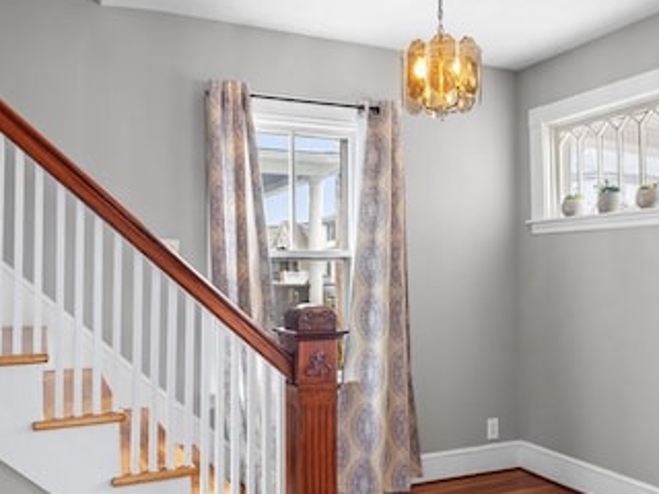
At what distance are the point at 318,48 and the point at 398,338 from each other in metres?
1.72

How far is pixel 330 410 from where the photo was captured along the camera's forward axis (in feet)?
7.99

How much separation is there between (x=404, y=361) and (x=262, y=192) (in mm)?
1258

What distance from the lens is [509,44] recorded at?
154 inches

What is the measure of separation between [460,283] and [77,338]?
8.66ft

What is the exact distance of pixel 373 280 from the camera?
3.78 m

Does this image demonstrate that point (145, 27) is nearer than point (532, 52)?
Yes

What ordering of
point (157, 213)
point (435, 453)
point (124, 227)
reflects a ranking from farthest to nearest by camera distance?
point (435, 453)
point (157, 213)
point (124, 227)

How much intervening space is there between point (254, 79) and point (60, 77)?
99 centimetres

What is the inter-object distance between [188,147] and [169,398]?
1.61 metres

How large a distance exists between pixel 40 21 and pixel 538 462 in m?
3.71

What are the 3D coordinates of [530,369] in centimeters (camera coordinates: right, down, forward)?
(127, 78, 424)

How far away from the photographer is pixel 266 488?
2370 mm

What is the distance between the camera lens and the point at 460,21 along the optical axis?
355 centimetres

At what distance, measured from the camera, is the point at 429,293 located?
4082 mm

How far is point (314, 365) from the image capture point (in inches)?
95.1

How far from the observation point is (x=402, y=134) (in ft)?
13.1

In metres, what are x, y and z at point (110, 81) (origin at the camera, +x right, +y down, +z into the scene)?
(-1.08, -0.82, 3.33)

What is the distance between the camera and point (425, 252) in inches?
161

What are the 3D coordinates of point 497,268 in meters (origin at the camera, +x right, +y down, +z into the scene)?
(1.08, 0.14, 4.33)

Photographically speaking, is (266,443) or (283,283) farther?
(283,283)

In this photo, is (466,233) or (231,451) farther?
(466,233)

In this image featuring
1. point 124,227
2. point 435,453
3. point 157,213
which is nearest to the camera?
point 124,227
